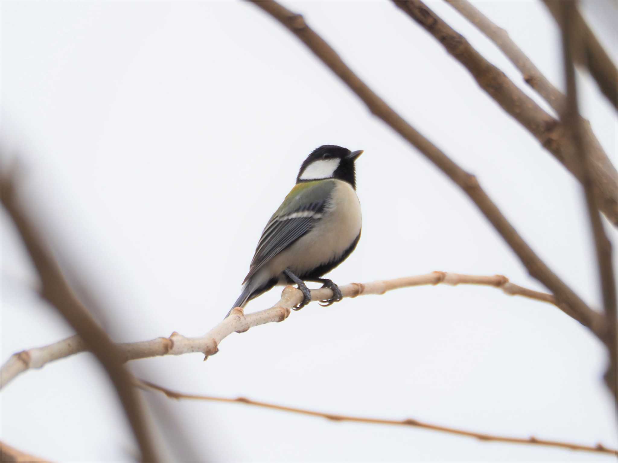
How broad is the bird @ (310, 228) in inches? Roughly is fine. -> 2 inches
